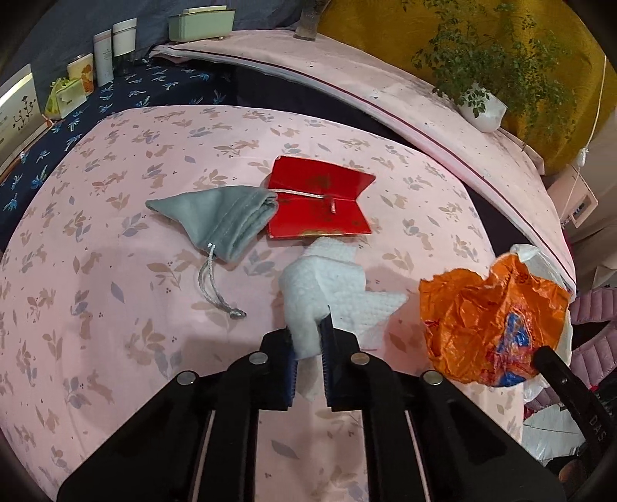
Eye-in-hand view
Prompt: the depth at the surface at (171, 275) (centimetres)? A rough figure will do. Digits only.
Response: 16

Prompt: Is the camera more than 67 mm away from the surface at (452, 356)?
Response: yes

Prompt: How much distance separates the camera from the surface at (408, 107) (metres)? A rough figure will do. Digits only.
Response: 0.35

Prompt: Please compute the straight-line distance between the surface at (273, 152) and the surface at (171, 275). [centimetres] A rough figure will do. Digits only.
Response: 18

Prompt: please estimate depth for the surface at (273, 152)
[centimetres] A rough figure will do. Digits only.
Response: 25

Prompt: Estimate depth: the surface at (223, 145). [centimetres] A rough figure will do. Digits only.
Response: 24

